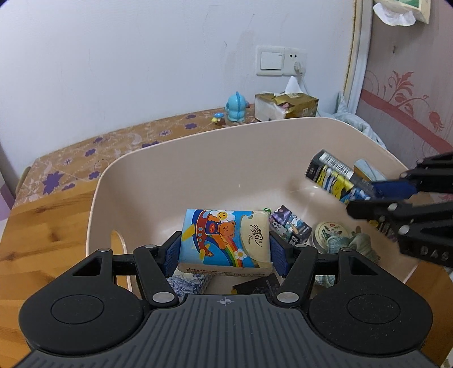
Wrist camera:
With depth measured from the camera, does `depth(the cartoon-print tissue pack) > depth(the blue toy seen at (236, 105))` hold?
no
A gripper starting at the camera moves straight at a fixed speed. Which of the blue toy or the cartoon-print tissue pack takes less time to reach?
the cartoon-print tissue pack
